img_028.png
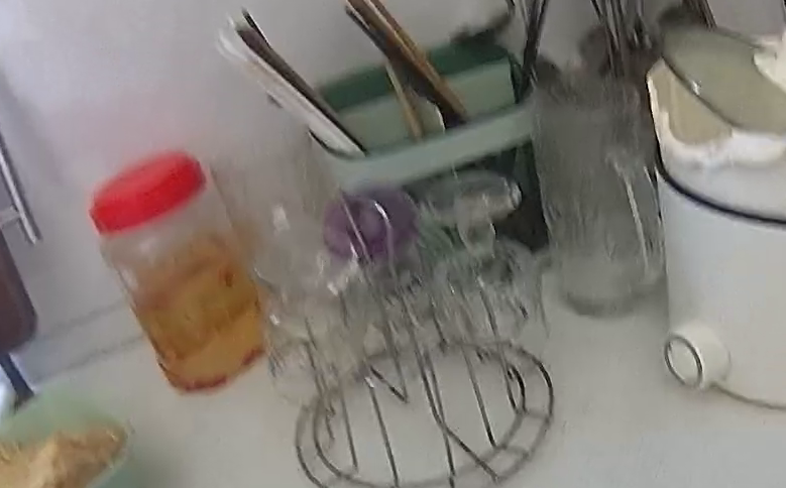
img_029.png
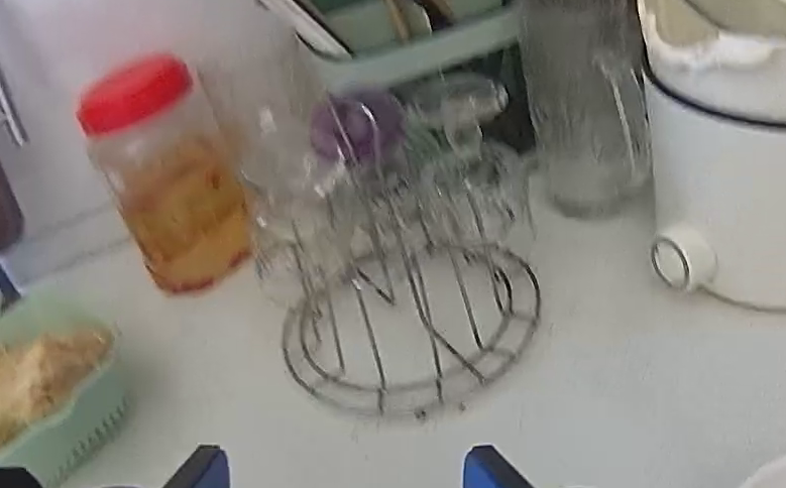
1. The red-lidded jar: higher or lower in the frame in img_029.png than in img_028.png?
higher
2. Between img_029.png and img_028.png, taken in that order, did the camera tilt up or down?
up
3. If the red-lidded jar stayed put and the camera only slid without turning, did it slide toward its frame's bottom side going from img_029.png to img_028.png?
no
